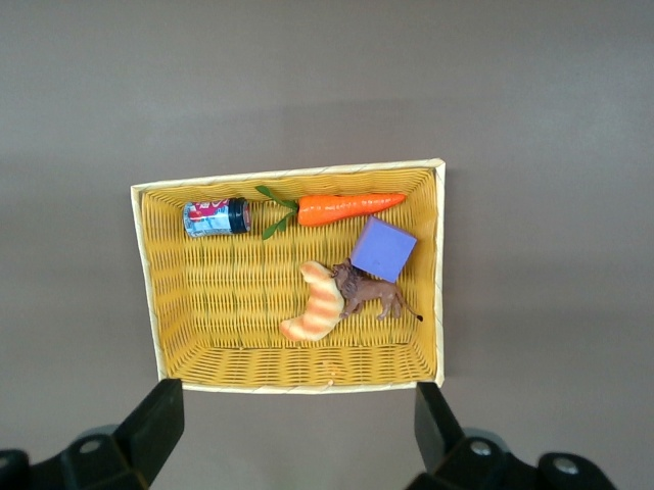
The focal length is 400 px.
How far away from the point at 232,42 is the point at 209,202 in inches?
8.45

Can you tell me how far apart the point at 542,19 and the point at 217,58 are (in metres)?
0.417

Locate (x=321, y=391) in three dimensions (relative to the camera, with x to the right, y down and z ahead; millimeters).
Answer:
(-11, 191, 519)

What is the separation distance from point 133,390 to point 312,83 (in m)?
0.535

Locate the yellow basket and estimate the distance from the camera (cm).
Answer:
(225, 296), 57.8 cm

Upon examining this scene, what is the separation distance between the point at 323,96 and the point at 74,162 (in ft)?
1.217

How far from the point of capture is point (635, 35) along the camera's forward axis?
18.90 inches

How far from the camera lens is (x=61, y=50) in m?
0.540

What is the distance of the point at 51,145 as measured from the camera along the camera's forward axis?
56.3cm

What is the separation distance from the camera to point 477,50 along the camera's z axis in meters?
0.497

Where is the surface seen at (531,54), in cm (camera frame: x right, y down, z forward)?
(25.4, -24.2, 49.3)

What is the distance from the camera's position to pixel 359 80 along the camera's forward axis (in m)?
0.514

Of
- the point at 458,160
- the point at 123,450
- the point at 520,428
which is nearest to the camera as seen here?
the point at 123,450

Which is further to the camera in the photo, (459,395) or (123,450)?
(459,395)

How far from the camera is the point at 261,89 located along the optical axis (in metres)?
0.526

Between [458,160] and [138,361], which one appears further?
[138,361]

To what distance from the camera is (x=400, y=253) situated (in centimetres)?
48.7

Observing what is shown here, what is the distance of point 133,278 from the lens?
586 millimetres
